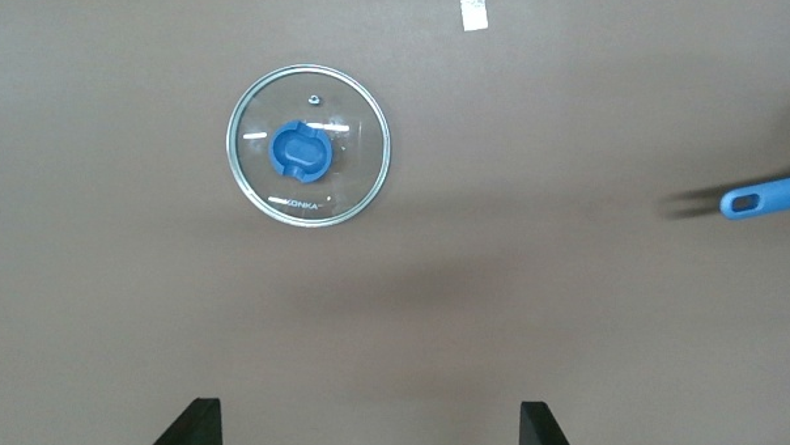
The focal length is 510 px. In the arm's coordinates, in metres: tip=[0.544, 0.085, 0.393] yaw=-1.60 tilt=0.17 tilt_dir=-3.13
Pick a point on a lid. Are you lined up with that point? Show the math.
Lid: at (310, 145)
Going straight down, the gripper lands at: (393, 182)
Error right in the image ≈ -0.079 m
Error up in the image ≈ 0.046 m
Image right, in the arm's axes = (cos(yaw), sin(yaw)) = (cos(-1.60), sin(-1.60)) = (-0.029, -1.000)
Image up, in the arm's axes = (-sin(yaw), cos(yaw)) = (1.000, -0.029)
Move = error right × image right + error up × image up = -0.079 × (-0.029, -1.000) + 0.046 × (1.000, -0.029) = (0.048, 0.078) m
New position = tip + move = (0.544, 0.085) + (0.048, 0.078) = (0.592, 0.163) m
Length of the move = √(0.048² + 0.078²) = 0.092 m
Lined up (within 0.02 m)? 0.092 ≥ 0.02, so no
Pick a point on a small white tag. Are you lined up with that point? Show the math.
Small white tag: at (475, 15)
Going straight down, the gripper lands at: (393, 182)
Error right in the image ≈ 0.087 m
Error up in the image ≈ 0.170 m
Image right, in the arm's axes = (cos(yaw), sin(yaw)) = (cos(-1.60), sin(-1.60)) = (-0.029, -1.000)
Image up, in the arm's axes = (-sin(yaw), cos(yaw)) = (1.000, -0.029)
Move = error right × image right + error up × image up = 0.087 × (-0.029, -1.000) + 0.170 × (1.000, -0.029) = (0.167, -0.092) m
New position = tip + move = (0.544, 0.085) + (0.167, -0.092) = (0.711, -0.007) m
Length of the move = √(0.167² + (-0.092)²) = 0.191 m
Lined up (within 0.02 m)? 0.191 ≥ 0.02, so no
